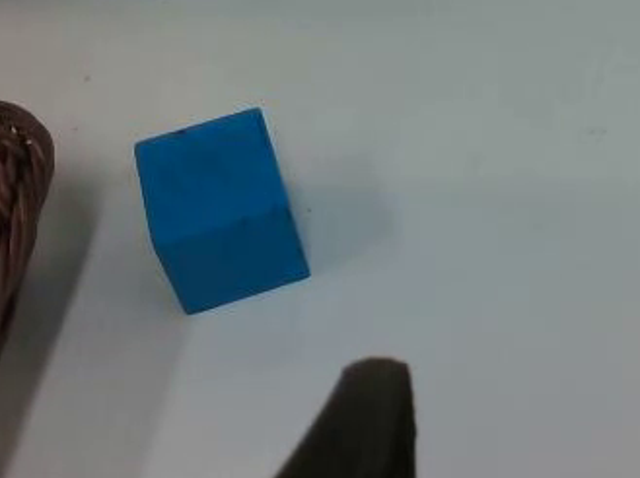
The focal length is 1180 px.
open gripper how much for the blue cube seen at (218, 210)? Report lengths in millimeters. 49 mm
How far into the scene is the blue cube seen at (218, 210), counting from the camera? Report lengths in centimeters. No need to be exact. 42 cm
